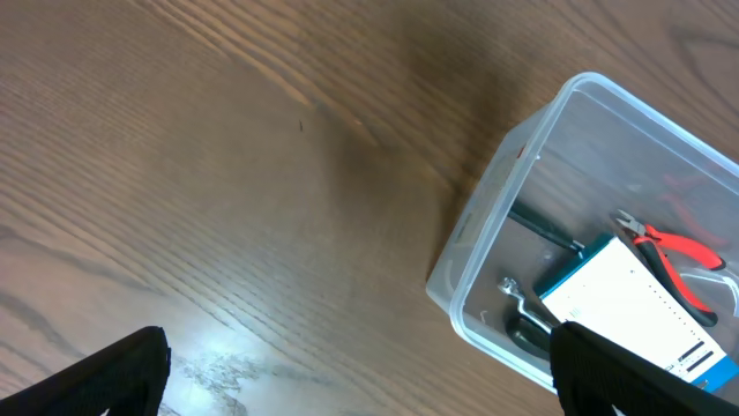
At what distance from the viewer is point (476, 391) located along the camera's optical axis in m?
0.311

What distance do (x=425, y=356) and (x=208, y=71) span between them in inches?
11.40

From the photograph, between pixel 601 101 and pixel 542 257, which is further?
pixel 542 257

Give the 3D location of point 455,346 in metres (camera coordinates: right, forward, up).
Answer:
(0.069, 0.311, -0.114)

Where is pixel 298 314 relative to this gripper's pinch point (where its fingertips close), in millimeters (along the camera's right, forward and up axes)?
(-58, 200, -50)

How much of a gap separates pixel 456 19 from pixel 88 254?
355 mm

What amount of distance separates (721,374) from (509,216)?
0.201 m

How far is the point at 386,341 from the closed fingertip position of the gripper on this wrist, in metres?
0.221

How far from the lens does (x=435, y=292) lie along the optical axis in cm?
28.7

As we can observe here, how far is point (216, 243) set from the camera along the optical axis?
290 mm

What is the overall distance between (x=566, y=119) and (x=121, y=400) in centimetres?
36.7

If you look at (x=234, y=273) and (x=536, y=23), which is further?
(x=536, y=23)

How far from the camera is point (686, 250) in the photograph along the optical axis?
334 mm

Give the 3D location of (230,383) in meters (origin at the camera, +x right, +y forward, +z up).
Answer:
(-0.109, 0.284, -0.133)

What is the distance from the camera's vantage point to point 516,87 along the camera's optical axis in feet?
1.101

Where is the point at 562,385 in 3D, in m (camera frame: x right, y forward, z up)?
(0.046, 0.090, -0.043)

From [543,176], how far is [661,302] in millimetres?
133

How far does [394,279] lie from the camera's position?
0.308m

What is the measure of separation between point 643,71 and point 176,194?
43.5cm

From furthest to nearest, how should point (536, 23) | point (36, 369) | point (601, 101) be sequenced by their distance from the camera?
point (536, 23)
point (36, 369)
point (601, 101)

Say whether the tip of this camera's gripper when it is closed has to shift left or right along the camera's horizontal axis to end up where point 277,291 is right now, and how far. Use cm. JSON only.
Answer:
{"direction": "left", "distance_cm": 7.4}

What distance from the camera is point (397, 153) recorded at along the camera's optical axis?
315 mm

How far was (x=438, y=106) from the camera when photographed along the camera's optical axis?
0.323 metres

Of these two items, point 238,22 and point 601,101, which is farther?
point 238,22

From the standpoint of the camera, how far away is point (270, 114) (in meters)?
0.302

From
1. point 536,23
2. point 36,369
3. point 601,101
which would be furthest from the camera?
point 536,23

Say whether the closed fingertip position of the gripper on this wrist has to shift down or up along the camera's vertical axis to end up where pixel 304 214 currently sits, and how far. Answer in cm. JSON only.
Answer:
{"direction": "up", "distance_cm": 2.9}
